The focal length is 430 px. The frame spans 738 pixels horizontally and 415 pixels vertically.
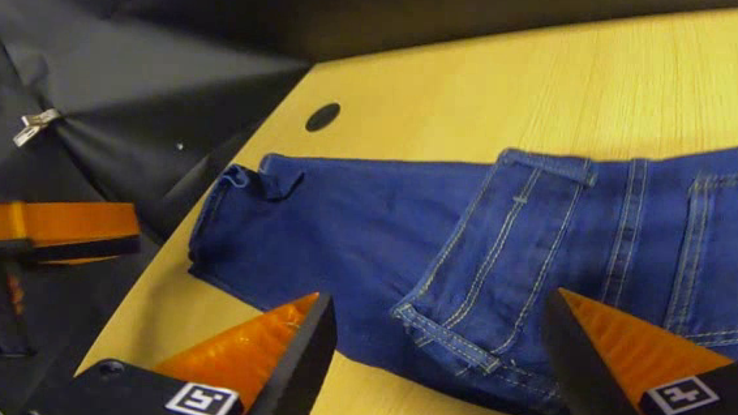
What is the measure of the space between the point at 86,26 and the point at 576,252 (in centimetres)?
93.0

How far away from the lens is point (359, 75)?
56.2 centimetres

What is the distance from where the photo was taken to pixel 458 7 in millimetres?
397

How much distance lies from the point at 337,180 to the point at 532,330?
0.26 m

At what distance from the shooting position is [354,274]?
1.085 feet

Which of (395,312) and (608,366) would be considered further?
(395,312)

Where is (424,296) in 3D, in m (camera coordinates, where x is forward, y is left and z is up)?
(0.278, -0.036, -0.071)

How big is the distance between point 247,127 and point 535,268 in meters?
0.72

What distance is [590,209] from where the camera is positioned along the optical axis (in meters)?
0.24

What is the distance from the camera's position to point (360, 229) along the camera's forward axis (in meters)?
0.36

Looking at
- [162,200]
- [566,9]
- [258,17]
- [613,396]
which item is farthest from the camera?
[162,200]

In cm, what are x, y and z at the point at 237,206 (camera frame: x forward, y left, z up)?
(47.0, 15.3, -0.5)

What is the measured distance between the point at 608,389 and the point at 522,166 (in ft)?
0.78

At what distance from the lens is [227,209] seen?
1.542 feet

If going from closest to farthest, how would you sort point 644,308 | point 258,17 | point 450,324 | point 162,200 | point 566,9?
1. point 644,308
2. point 450,324
3. point 566,9
4. point 258,17
5. point 162,200

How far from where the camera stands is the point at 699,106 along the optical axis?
23.9 centimetres

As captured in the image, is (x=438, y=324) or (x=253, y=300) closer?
(x=438, y=324)

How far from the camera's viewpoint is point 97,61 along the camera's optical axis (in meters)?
0.68

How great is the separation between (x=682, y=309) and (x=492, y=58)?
0.36 meters

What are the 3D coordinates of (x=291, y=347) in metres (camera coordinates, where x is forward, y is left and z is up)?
(0.118, 0.024, -0.049)

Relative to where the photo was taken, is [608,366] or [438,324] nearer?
[608,366]

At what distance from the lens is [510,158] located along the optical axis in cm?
30.2

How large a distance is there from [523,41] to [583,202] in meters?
0.26
